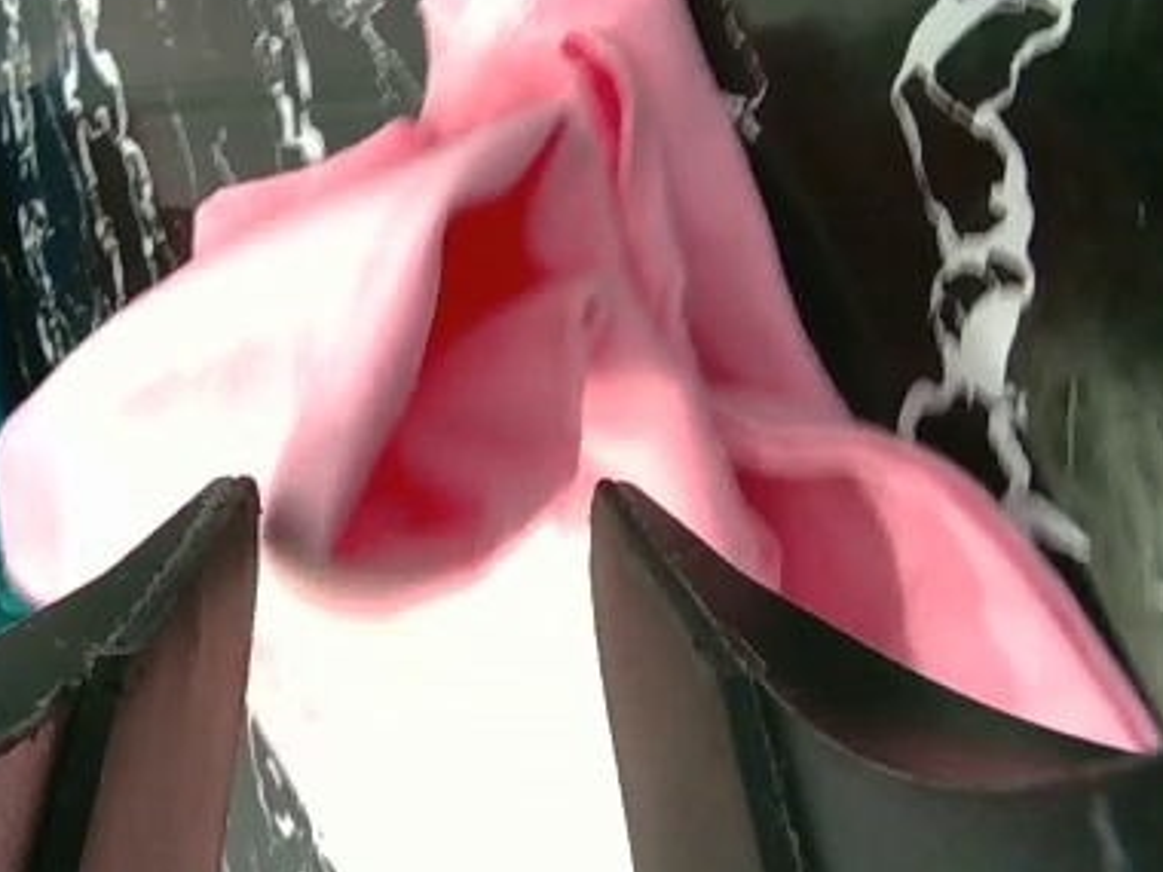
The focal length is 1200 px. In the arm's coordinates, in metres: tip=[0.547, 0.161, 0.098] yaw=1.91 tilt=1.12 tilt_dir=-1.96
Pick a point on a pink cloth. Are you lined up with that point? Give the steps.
Pink cloth: pixel (515, 313)
Spot straight below the gripper: (705, 444)
Offset right in the image ~ -0.022 m
Offset up in the image ~ 0.018 m
Image right, in the arm's axes = (cos(yaw), sin(yaw)) = (cos(1.91), sin(1.91)) = (-0.333, 0.943)
Image up, in the arm's axes = (-sin(yaw), cos(yaw)) = (-0.943, -0.333)
Move = offset right * image right + offset up * image up = -0.022 * (-0.333, 0.943) + 0.018 * (-0.943, -0.333) = (-0.010, -0.027) m
New position = tip + move = (0.547, 0.161) + (-0.010, -0.027) = (0.537, 0.134) m
Distance to move = sqrt((-0.010)**2 + (-0.027)**2) = 0.029 m
Lined up (within 0.02 m)? 0.029 >= 0.02, so no
